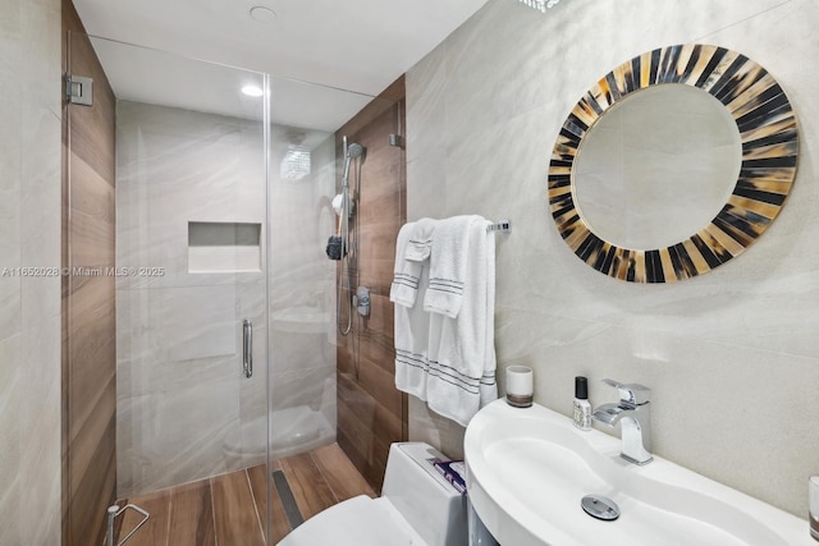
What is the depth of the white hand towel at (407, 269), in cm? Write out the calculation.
Edges: (412, 221), (402, 306)
Physical size ≈ 37.0 cm
Size in the image = √((412 − 402)² + (306 − 221)²) = 86 px
Focal length ≈ 390 px
Depth = focal length × physical size ÷ size in the image = 390 × 37.0 ÷ 86 = 167.8 cm
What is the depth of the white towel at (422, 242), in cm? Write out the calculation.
Edges: (424, 218), (415, 261)
Physical size ≈ 18.7 cm
Size in the image = √((424 − 415)² + (261 − 218)²) = 44 px
Depth = focal length × physical size ÷ size in the image = 390 × 18.7 ÷ 44 = 165.8 cm
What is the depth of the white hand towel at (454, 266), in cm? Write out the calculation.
Edges: (463, 215), (453, 318)
Physical size ≈ 39.0 cm
Size in the image = √((463 − 453)² + (318 − 215)²) = 103 px
Depth = focal length × physical size ÷ size in the image = 390 × 39.0 ÷ 103 = 147.7 cm
